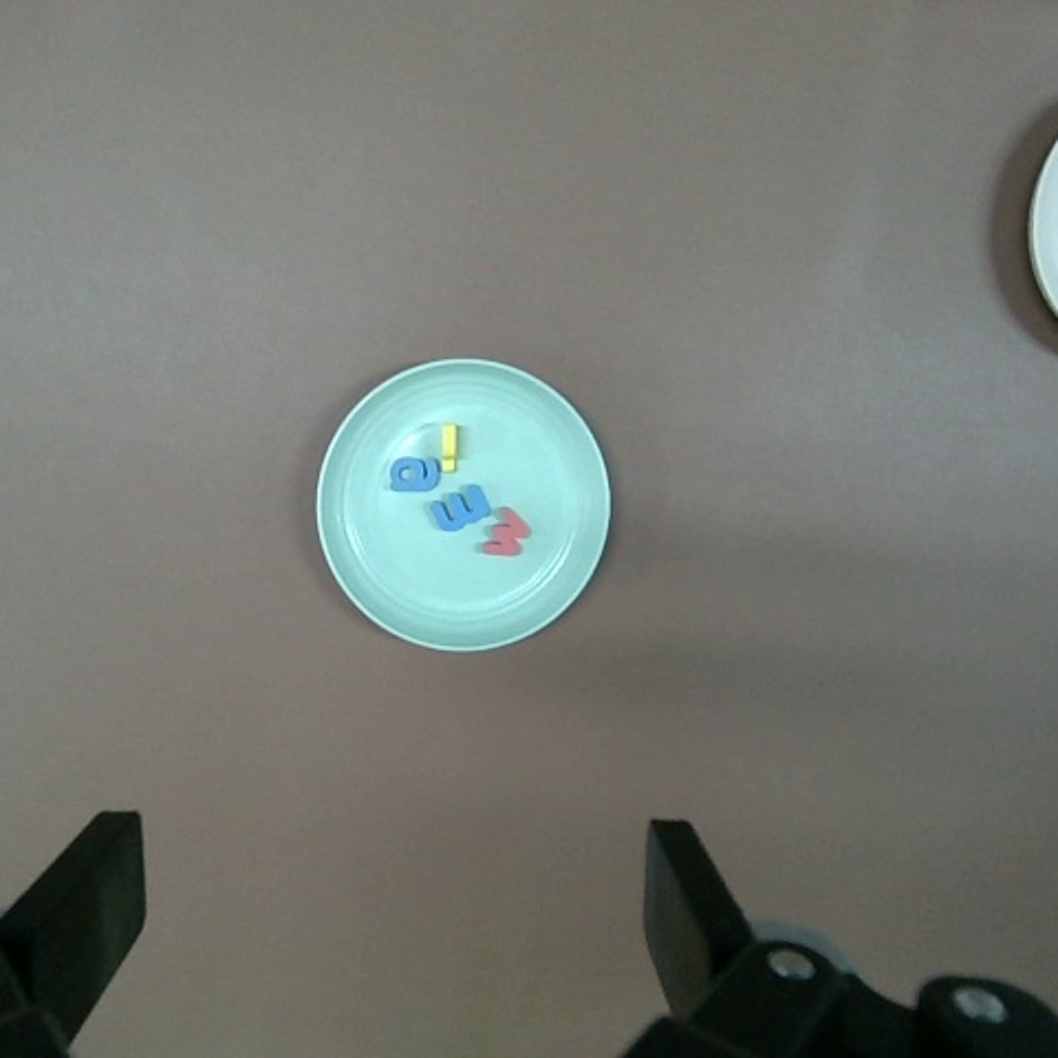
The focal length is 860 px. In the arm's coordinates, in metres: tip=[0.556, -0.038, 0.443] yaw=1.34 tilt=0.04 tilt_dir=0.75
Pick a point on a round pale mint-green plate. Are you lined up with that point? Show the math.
Round pale mint-green plate: at (426, 583)
Going straight down, the gripper lands at: (413, 556)
Offset right in the image ≈ 0.008 m
Offset up in the image ≈ -0.019 m
Image right, in the arm's axes = (cos(yaw), sin(yaw)) = (cos(1.34), sin(1.34)) = (0.229, 0.973)
Image up, in the arm's axes = (-sin(yaw), cos(yaw)) = (-0.973, 0.229)
Move = offset right × image right + offset up × image up = 0.008 × (0.229, 0.973) + (-0.019) × (-0.973, 0.229) = (0.020, 0.003) m
Target = tip + move = (0.556, -0.038) + (0.020, 0.003) = (0.576, -0.035) m
Length of the move = √(0.020² + 0.003²) = 0.02022 m
Lined up (within 0.02 m)? 0.02022 ≥ 0.02, so no
